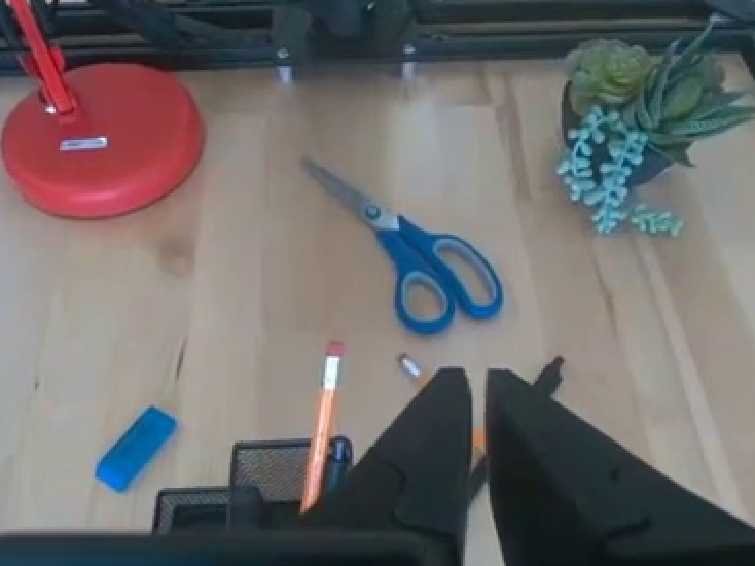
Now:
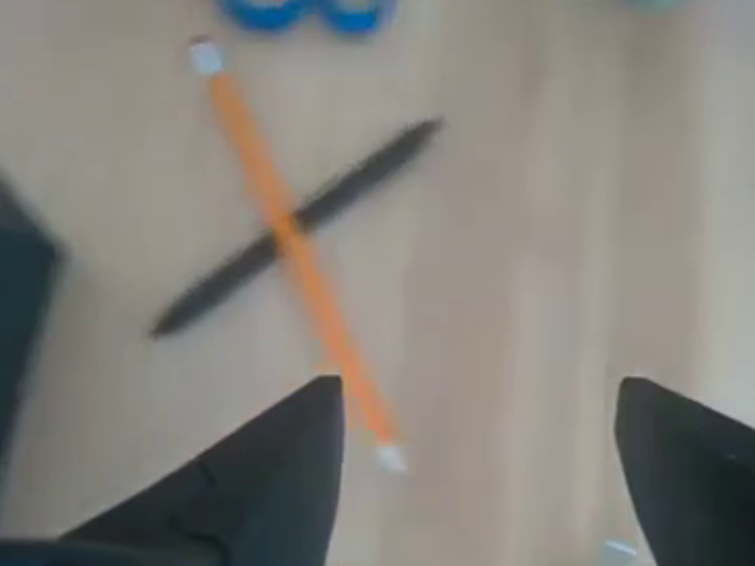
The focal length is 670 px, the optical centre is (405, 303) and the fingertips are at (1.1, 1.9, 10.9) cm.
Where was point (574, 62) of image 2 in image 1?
[632, 289]
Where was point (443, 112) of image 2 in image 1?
[559, 350]
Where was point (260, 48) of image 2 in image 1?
[436, 346]
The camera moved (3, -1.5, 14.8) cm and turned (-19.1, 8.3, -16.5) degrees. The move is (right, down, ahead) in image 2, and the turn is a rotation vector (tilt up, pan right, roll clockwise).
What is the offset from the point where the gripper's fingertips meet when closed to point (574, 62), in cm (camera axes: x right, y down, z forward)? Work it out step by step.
In image 1: (632, 289)
Lens distortion: small
With the camera's turn undone = (632, 289) rotated by (19.1, -8.3, 16.5) degrees = (564, 117)
Disparity in y = 117 - 62 = 55 px
Pixels from centre = 117 - 303 = -186 px
Depth = (focal length * move down - pixels from centre * move ahead) / disparity = (670 * (-1.5) - (-186) * 14.8) / 55 = (-1005 - (-2752.8)) / 55 = 1747.8 / 55 = 31.8 cm
Right of the camera = (x - centre x) * depth / focal length = (574 - 405) * 31.8 / 670 = 8.0 cm
Down from the camera = (y - centre y) * depth / focal length = (62 - 303) * 31.8 / 670 = -11.4 cm
From the fingertips = (right, down, depth) - fingertips = (8.0, -11.4, 31.8) - (1.1, 1.9, 10.9) = (6.9, -13.3, 20.9) cm
Between the fingers? no
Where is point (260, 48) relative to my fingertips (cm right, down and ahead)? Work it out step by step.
In image 1: (436, 346)
Lens distortion: small
With the camera's turn undone = (436, 346) rotated by (19.1, -8.3, 16.5) degrees = (358, 114)
Disparity in x = 358 - 260 = 98 px
Pixels from centre = 358 - 405 = -47 px
Depth = (focal length * move right - pixels from centre * move ahead) / disparity = (670 * 3 - (-47) * 14.8) / 98 = (2010 - (-695.6)) / 98 = 2705.6 / 98 = 27.6 cm
Right of the camera = (x - centre x) * depth / focal length = (260 - 405) * 27.6 / 670 = -6.0 cm
Down from the camera = (y - centre y) * depth / focal length = (48 - 303) * 27.6 / 670 = -10.5 cm
From the fingertips = (right, down, depth) - fingertips = (-6.0, -10.5, 27.6) - (1.1, 1.9, 10.9) = (-7.1, -12.4, 16.7) cm
Between the fingers? no
